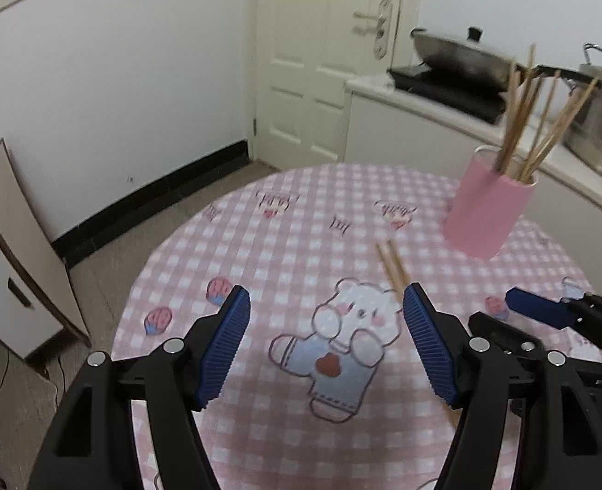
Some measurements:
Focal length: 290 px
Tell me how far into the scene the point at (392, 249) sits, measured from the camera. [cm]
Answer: 29.2
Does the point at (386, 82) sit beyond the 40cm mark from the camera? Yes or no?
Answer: Yes.
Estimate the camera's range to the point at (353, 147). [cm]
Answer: 63.3
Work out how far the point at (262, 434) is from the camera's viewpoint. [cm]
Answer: 16.7
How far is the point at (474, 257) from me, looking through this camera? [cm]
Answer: 28.2
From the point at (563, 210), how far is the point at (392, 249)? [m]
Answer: 0.393
